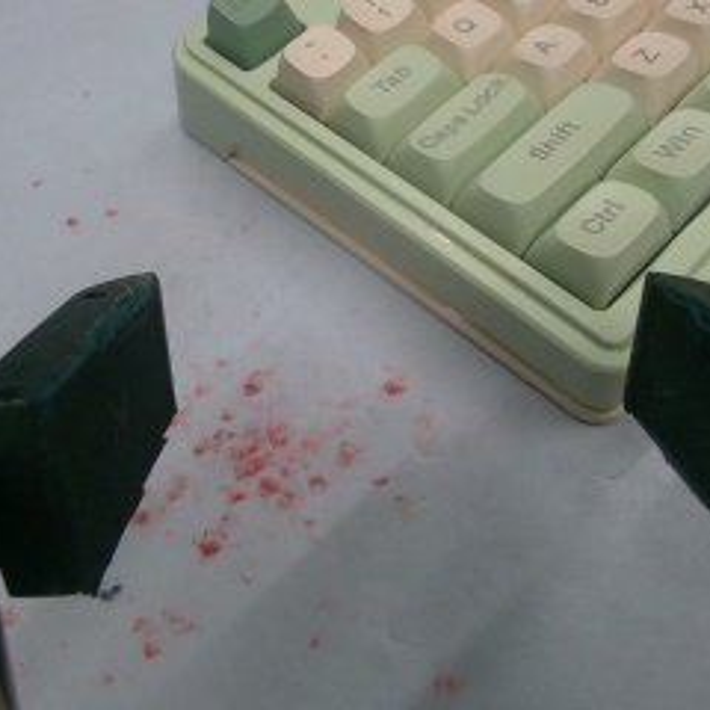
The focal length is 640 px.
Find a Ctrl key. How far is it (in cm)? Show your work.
Pixel: (607, 235)
Edge pixels: (559, 284), (647, 197)
Size in pixels = sqrt((647 - 559)^2 + (284 - 197)^2) = 124 px
True size ≈ 2.2 cm
Depth = focal length * true size / size in pixels = 640 * 2.2 / 124 = 11.4 cm
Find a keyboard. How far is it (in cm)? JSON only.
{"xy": [539, 149], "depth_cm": 12.6}
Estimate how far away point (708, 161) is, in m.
0.119
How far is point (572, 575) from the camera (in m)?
0.116
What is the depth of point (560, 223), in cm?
11.8
